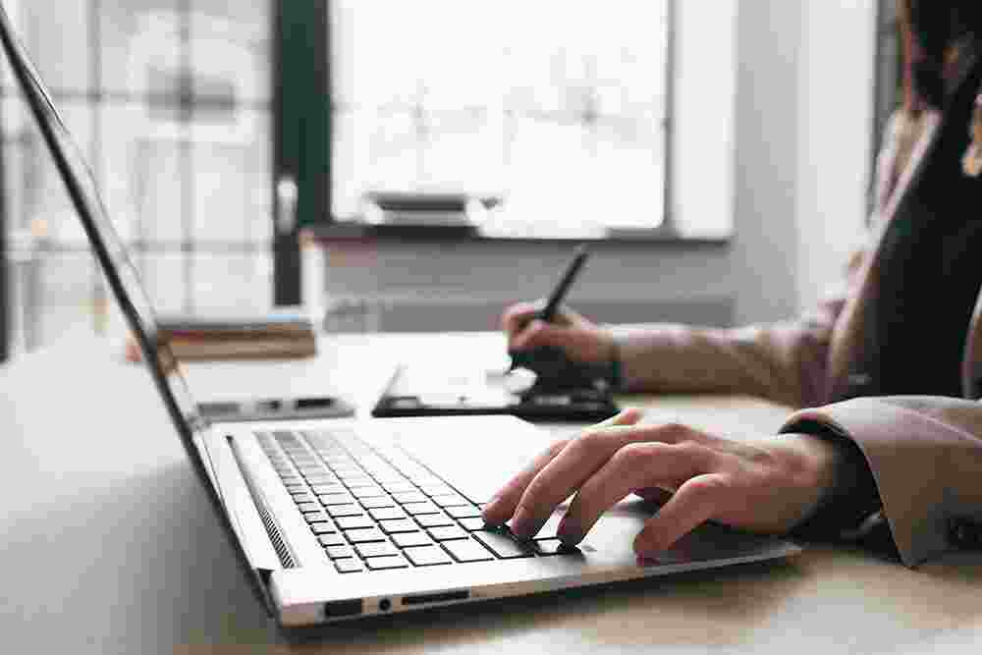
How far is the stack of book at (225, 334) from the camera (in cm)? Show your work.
Edges: (157, 340), (316, 335)
Real span ≈ 23.2 cm
Span in the image = √((316 − 157)² + (340 − 335)²) = 159 px
Focal length ≈ 920 px
Distance from the camera = focal length × real span / span in the image = 920 × 23.2 / 159 = 134.2 cm
